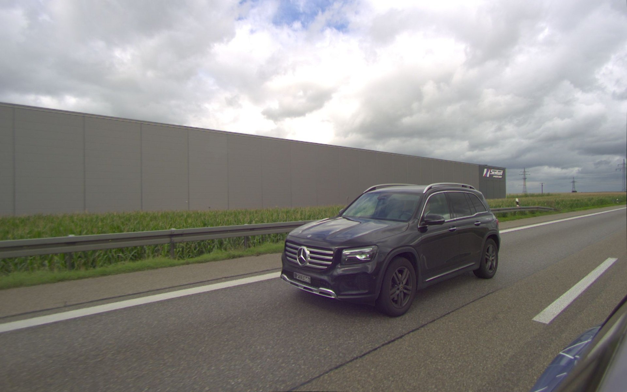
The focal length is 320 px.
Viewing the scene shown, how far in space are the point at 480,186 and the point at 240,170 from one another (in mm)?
58107

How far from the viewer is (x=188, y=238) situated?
7706 millimetres

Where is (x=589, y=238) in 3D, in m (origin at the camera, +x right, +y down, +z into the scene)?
(9.39, 1.49, 10.86)

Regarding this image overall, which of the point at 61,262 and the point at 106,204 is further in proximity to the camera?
the point at 106,204

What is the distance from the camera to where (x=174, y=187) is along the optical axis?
2130 inches

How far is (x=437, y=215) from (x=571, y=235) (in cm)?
1013

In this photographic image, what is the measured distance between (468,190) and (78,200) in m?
53.4

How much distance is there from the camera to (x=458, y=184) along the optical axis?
5.90 m

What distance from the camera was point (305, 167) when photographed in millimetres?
72318

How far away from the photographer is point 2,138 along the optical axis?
134 feet

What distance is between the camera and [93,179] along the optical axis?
4692cm

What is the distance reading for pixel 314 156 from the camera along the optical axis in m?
74.9

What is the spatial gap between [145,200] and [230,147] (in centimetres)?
1740

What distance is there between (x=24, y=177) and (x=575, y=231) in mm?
55966

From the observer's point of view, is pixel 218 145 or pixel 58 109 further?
pixel 218 145

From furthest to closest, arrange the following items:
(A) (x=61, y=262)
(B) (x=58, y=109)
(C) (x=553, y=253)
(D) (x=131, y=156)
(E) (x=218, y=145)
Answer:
1. (E) (x=218, y=145)
2. (D) (x=131, y=156)
3. (B) (x=58, y=109)
4. (A) (x=61, y=262)
5. (C) (x=553, y=253)

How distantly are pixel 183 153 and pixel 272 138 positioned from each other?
1865 centimetres

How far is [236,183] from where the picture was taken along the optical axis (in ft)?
202

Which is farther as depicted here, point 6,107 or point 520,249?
point 6,107

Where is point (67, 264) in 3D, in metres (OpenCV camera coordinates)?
(-8.03, 2.31, 10.75)

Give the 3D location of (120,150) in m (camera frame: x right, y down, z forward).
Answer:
(-28.59, -6.06, 49.25)

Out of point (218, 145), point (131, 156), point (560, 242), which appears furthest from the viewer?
point (218, 145)

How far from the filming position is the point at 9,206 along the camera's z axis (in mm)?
41132
